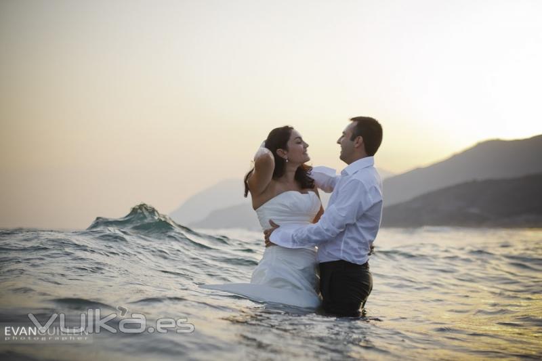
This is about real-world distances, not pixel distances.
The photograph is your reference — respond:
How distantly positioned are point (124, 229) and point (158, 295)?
579cm

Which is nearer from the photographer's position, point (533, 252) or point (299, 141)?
point (299, 141)

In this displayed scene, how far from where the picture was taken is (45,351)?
3.20 meters

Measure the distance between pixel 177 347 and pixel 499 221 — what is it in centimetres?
7608

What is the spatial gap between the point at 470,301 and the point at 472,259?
7.09 meters

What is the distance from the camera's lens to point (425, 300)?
7930mm

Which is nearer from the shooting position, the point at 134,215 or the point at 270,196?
the point at 270,196

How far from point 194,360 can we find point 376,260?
393 inches

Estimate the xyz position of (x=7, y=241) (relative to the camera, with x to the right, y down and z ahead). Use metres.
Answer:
(-4.51, 1.05, 8.01)

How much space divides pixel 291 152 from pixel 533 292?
6.16m

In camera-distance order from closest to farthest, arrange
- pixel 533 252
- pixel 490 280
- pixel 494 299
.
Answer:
pixel 494 299 < pixel 490 280 < pixel 533 252

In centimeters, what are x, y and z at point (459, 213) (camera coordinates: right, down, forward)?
(3228, 568, 7994)

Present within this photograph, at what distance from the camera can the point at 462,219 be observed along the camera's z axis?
77.4 m

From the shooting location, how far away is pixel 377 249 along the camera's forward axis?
1527cm

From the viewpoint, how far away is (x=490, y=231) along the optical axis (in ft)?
151

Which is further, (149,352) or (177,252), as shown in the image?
(177,252)

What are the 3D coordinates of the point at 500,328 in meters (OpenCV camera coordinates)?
(2.75, 1.78, 5.61)

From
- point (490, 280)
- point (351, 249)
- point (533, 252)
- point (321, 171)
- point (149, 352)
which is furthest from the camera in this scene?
point (533, 252)

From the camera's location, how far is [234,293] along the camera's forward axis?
18.5 ft

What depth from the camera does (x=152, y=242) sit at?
9852 millimetres

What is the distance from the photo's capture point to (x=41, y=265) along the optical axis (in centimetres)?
639

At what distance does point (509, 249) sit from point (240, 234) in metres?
11.3

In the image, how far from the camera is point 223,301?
526cm
